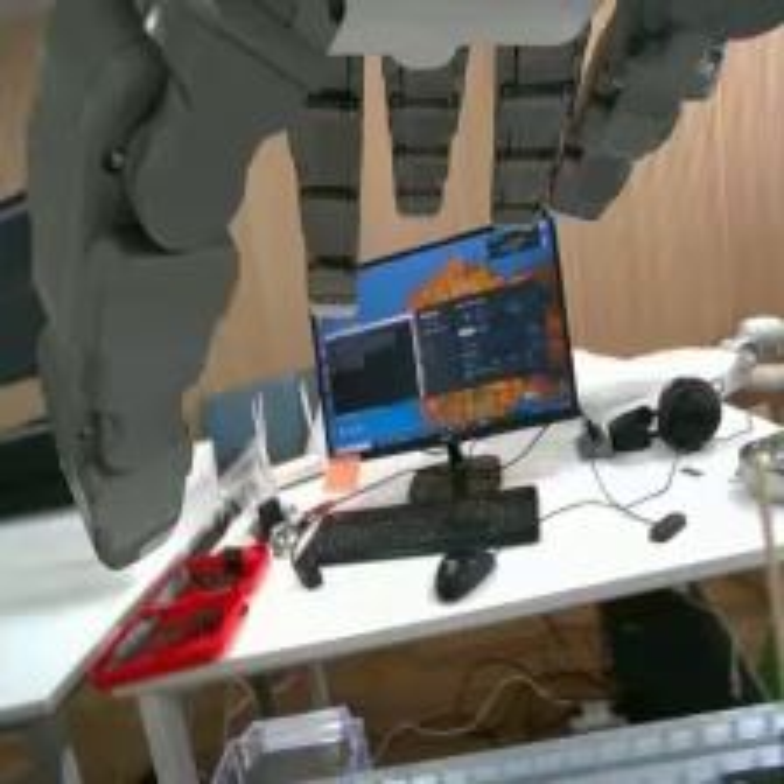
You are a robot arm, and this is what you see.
### Estimate the true distance between the monitor seen at (467, 337) and the keyboard seen at (509, 519).
(1) 84 mm
(2) 316 mm
(3) 163 mm
2

### Okay, the keyboard seen at (509, 519) versus the monitor seen at (467, 337): which one's closer to the camera?
(1) the keyboard
(2) the monitor
1

### how long is the thing, the monitor seen at (467, 337)
(1) 540 mm
(2) 303 mm
1

